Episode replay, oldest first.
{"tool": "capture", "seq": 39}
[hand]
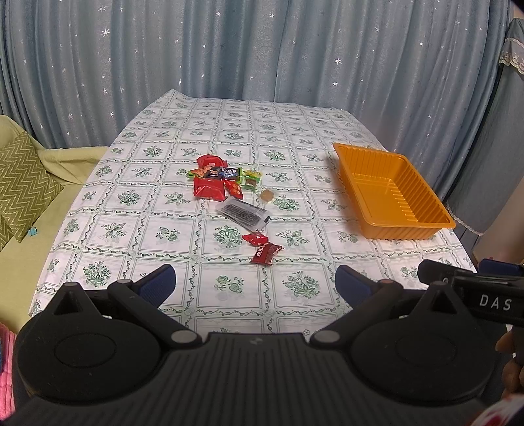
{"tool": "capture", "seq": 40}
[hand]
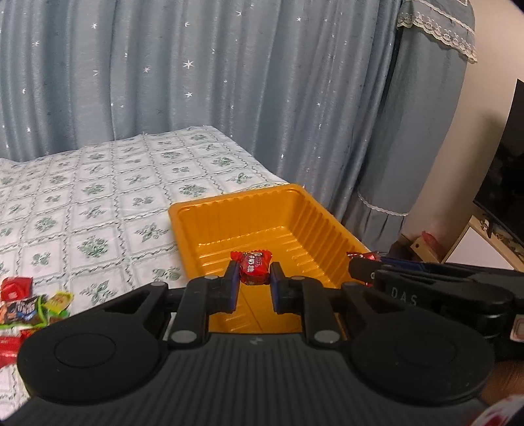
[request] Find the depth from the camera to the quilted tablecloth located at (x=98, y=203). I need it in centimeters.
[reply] 39.2
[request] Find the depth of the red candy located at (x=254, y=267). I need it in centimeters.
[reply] 13.1
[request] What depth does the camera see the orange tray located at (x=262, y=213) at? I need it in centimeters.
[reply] 38.2
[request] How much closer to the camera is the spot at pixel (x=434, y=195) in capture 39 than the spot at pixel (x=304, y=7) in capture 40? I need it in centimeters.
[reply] 23.8
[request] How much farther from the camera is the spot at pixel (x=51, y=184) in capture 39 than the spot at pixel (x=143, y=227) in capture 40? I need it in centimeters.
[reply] 48.8
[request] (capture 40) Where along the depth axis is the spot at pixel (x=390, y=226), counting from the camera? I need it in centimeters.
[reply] 127.8
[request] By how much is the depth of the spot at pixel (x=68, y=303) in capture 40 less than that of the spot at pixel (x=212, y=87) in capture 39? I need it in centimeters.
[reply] 70.7
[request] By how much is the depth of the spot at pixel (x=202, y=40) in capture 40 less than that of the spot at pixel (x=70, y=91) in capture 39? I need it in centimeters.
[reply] 19.9
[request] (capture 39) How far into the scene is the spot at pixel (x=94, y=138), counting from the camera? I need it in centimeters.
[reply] 100.9
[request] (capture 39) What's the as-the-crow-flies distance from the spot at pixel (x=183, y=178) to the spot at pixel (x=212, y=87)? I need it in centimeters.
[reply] 63.1
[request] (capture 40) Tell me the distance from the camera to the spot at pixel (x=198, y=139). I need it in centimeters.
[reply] 66.6
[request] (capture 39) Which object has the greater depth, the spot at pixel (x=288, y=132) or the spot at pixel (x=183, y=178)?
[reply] spot at pixel (x=288, y=132)
